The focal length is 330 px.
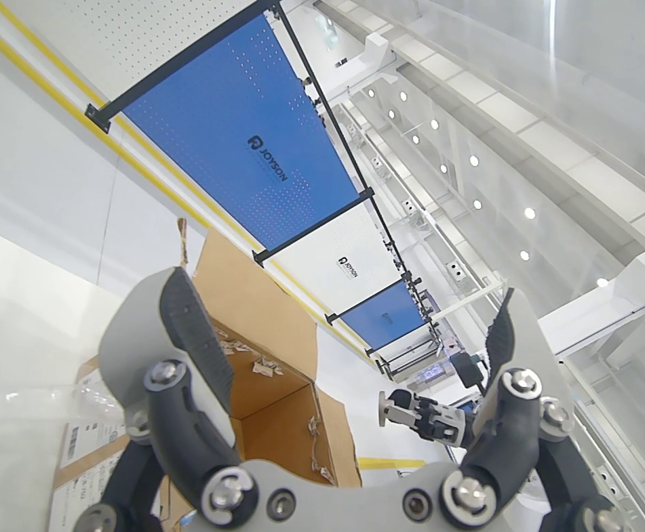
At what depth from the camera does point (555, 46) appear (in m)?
6.570

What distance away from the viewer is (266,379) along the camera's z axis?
528 mm

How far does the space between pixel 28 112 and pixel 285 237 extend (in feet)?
5.699

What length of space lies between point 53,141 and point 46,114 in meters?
0.163

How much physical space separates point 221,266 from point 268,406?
1.008 ft

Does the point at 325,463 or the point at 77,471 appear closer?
the point at 77,471

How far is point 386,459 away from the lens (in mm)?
3215

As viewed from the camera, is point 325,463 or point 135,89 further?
point 135,89

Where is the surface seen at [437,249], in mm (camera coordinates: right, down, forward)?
(3144, -448, 8694)

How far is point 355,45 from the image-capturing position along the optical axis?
10.884m

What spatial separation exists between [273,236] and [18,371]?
8.034 ft

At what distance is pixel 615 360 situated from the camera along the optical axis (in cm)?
697.8

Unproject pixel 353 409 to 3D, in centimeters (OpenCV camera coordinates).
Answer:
(30.9, 146.5, 321.8)

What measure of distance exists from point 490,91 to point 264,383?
9.939 meters

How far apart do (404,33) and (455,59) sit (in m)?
2.328

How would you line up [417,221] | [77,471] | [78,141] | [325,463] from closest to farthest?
[77,471] → [325,463] → [78,141] → [417,221]

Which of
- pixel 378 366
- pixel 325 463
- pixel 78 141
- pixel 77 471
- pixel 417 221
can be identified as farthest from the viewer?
pixel 417 221

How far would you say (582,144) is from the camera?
262.91 inches

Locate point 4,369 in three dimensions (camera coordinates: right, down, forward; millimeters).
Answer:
(-320, 104, 328)

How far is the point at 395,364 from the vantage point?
5.748 metres

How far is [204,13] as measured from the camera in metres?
1.623

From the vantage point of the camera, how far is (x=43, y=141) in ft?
4.583

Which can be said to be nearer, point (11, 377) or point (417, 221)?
point (11, 377)
